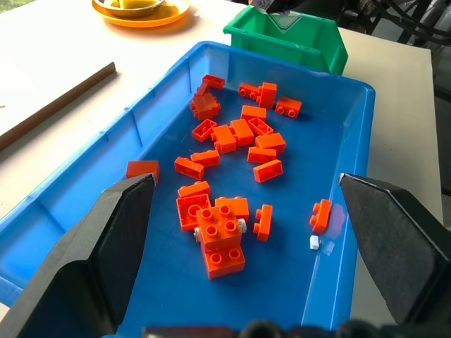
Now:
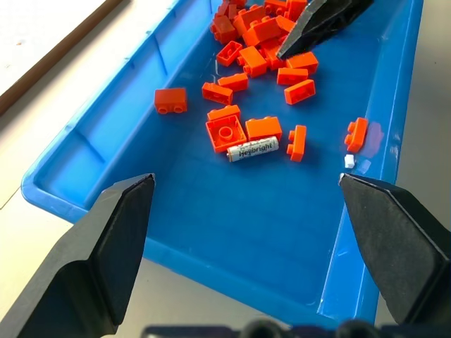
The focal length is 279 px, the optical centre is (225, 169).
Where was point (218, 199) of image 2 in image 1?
[181, 279]
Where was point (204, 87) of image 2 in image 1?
[176, 161]
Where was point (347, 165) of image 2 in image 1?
[311, 247]
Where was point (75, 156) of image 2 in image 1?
[32, 228]
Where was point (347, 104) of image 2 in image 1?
[312, 185]
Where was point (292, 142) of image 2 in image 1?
[258, 221]
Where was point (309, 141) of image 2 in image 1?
[275, 221]
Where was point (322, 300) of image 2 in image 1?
out of view
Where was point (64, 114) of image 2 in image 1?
[31, 178]
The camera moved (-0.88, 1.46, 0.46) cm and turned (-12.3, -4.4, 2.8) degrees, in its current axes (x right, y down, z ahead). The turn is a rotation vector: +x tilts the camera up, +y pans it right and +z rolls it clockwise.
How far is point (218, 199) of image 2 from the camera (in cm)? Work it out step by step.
Same point in image 1: (181, 279)
Lens distortion: small
With the camera's turn undone = (181, 279) rotated by (12.3, 4.4, -2.8) degrees = (208, 215)
Parallax in y = 215 - 199 = 16 px
Pixels from centre = 215 - 169 = 46 px
Depth = (focal length * move down - pixels from centre * move ahead) / parallax = (279 * 1.46 - 46 * 0.46) / 16 = (407.34 - 21.16) / 16 = 386.18 / 16 = 24.1 cm
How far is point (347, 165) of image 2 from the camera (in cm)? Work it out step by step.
Same point in image 1: (311, 247)
Lens distortion: small
With the camera's turn undone = (311, 247) rotated by (12.3, 4.4, -2.8) degrees = (334, 182)
Parallax in y = 182 - 165 = 17 px
Pixels from centre = 182 - 169 = 13 px
Depth = (focal length * move down - pixels from centre * move ahead) / parallax = (279 * 1.46 - 13 * 0.46) / 17 = (407.34 - 5.98) / 17 = 401.36 / 17 = 23.6 cm
